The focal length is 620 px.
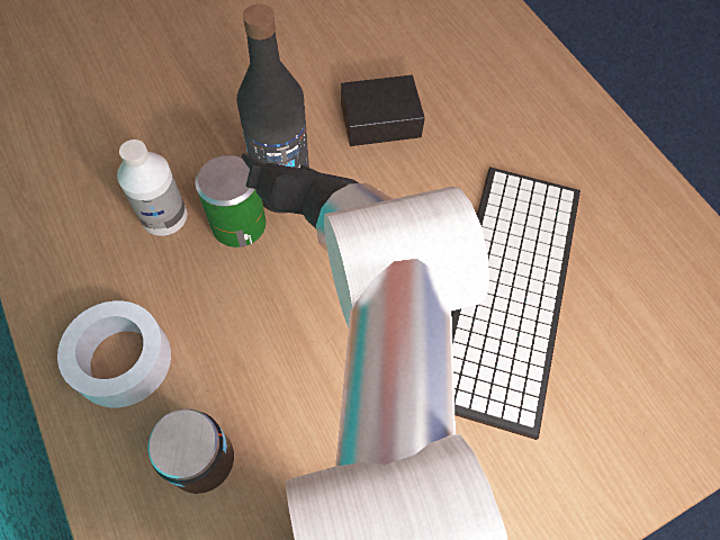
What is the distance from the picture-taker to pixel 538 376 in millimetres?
744

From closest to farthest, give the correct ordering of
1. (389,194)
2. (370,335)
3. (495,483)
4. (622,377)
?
(370,335), (495,483), (622,377), (389,194)

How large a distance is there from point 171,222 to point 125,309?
5.51 inches

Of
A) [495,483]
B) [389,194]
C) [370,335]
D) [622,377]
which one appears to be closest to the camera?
[370,335]

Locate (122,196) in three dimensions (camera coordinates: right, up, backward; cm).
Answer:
(-32.8, 10.2, -86.1)

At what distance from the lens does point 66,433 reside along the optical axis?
0.715 meters

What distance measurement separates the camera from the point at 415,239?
1.260 ft

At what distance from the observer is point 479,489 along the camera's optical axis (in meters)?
0.279

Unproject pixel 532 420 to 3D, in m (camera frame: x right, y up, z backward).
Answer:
(0.199, -0.173, -0.720)

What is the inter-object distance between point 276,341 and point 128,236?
251 mm

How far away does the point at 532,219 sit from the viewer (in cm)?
84.3

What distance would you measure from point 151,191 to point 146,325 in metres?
0.160

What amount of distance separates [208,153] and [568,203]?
0.511 meters

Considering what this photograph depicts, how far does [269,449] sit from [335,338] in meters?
0.155

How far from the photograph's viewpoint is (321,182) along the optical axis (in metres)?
0.493

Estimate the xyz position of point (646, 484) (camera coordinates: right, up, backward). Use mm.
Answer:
(325, -243, -708)

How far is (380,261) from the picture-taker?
380mm

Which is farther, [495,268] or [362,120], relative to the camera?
[362,120]

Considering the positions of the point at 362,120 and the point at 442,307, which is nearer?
the point at 442,307

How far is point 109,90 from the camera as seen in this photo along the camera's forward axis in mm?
946

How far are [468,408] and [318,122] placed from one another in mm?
471

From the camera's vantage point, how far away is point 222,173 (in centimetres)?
75.0

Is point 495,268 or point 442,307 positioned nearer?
point 442,307
